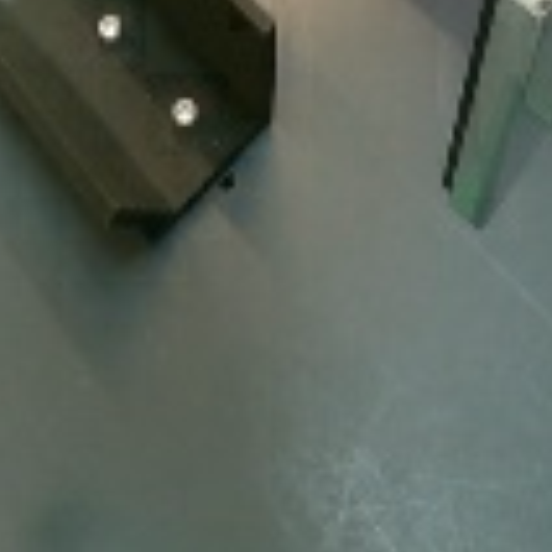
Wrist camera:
> Quick one: depth of point (x=403, y=382)?
Approx. 0.316 metres
> camera to point (x=341, y=91) longer than camera to point (x=481, y=393)?
Yes
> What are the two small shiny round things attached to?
The dark angular piece
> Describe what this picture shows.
A blurry close view of a scuffed grey-green surface, with a dark angular piece holding two shiny round fasteners at the upper left and a green part with a black ridged edge at the upper right.
> Looking at this photo, what's the depth of the dark fixture near (x=132, y=70)?
Approx. 0.358 metres
> Point (x=403, y=382) and the dark fixture near (x=132, y=70): distance?
Approx. 0.156 metres
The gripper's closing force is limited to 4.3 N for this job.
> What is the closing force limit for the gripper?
4.3 N
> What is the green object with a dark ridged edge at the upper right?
It looks like a narrow green bar or plate with a black notched strip along one side, but its exact use isn't clear.
